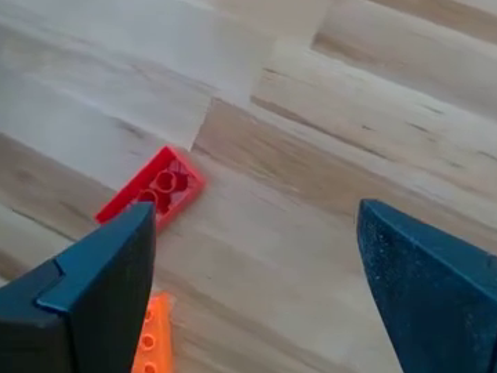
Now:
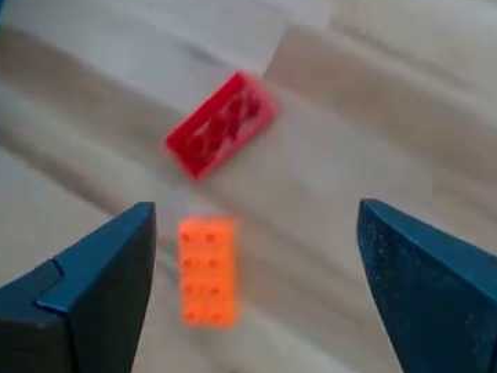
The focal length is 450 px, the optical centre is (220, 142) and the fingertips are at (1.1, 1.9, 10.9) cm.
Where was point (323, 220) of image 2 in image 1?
[257, 290]
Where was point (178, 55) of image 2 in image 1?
[108, 131]
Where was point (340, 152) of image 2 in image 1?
[268, 221]
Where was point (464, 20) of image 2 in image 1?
[367, 93]
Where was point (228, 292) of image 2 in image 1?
[164, 370]
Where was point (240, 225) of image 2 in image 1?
[175, 300]
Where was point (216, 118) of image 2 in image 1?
[146, 191]
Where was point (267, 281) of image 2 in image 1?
[204, 356]
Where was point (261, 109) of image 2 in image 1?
[191, 182]
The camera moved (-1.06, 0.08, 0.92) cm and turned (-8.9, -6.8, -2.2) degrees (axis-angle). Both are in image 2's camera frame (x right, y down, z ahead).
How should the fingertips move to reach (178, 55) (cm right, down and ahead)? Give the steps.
In image 1: (108, 131)
Lens distortion: small
Without the rotation = (108, 131) rotated by (8.9, 6.8, 2.2) degrees = (164, 58)
Disparity in x = 164 − 178 = -14 px
Pixels from centre = 164 − 220 = -56 px
Depth = (focal length × move right − pixels from centre × move ahead) / disparity = (450 × (-1.06) − (-56) × 0.92) / (-14) = (-477 − (-51.52)) / (-14) = -425.48 / (-14) = 30.4 cm
Right of the camera = (x − centre x) × depth / focal length = (178 − 220) × 30.4 / 450 = -2.8 cm
Down from the camera = (y − centre y) × depth / focal length = (55 − 142) × 30.4 / 450 = -5.9 cm
From the fingertips = (right, down, depth) − fingertips = (-2.8, -5.9, 30.4) − (1.1, 1.9, 10.9) = (-3.9, -7.8, 19.5) cm
Between the fingers? no
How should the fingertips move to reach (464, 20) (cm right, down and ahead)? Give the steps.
In image 1: (367, 93)
Lens distortion: small, but the point shifts too little to triangulate reliably
Depth by eye ≈ 25.0 cm
Right of the camera ≈ 13.7 cm
Down from the camera ≈ -6.9 cm
From the fingertips = (right, down, depth) − fingertips = (13.7, -6.9, 25.0) − (1.1, 1.9, 10.9) = (12.6, -8.8, 14.1) cm
Between the fingers? no
